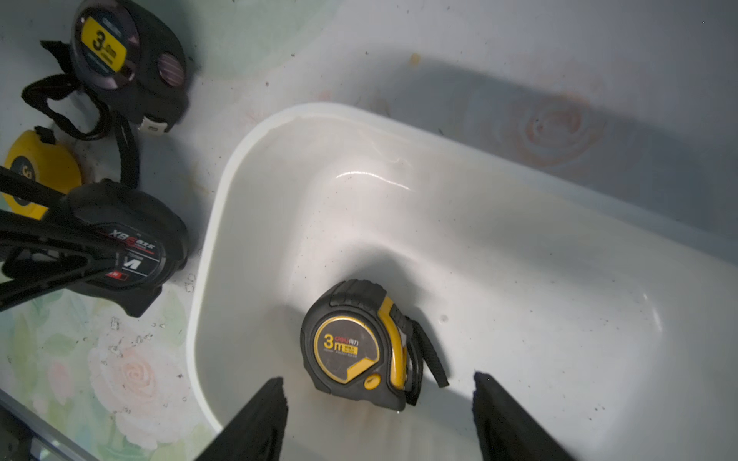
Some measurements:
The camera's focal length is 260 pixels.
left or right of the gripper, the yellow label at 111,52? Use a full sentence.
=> In the photo, the yellow label at 111,52 is found to the left of the gripper.
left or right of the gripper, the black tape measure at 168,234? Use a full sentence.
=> In the photo, the black tape measure at 168,234 is found to the left of the gripper.
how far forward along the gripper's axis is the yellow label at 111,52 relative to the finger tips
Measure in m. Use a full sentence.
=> Counting only the direction the gripper points, the yellow label at 111,52 is ahead of the jaw tips by 0.116 m.
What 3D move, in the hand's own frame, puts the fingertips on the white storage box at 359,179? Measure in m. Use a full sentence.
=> You'd move 0.008 m to the left, 0.044 m up and 0.100 m forward.
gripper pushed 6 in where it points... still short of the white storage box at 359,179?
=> no
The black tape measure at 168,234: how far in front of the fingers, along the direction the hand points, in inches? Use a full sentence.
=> The black tape measure at 168,234 lies ahead of the gripper tips, along the gripper axis, by 3.5 in.
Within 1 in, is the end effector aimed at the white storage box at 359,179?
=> no
